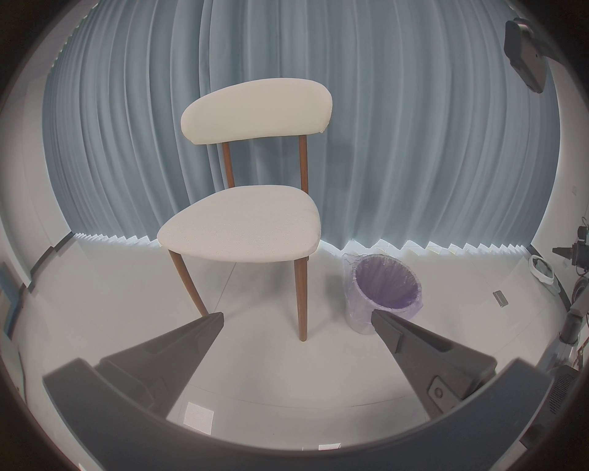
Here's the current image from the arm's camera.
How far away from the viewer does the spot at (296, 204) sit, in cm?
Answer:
Roughly 40.3 cm
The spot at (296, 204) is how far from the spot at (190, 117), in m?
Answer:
Roughly 0.451 m
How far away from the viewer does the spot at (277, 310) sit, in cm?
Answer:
Roughly 62.1 cm
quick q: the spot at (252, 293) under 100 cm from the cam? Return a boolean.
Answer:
True
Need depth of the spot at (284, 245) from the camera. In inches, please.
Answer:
Roughly 11.0 in
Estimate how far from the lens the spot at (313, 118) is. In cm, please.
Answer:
Roughly 38.3 cm
